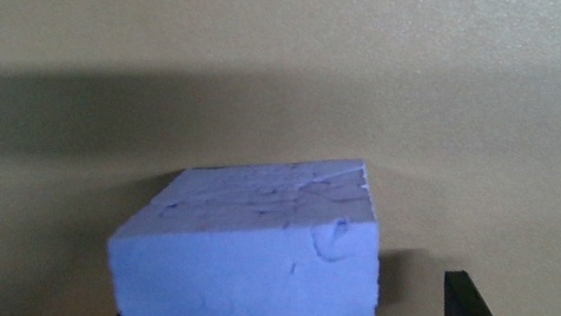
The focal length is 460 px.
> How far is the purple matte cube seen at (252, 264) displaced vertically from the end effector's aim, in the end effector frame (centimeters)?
Target offset 3.2 cm up.
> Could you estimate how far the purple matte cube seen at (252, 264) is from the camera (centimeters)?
10.3 cm.
